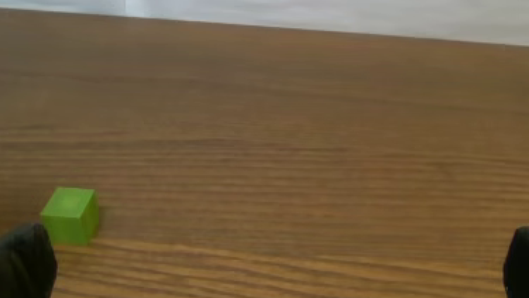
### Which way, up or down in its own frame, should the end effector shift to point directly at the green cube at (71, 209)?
down

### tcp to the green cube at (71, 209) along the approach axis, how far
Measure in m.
0.161 meters

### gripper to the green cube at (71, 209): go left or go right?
left

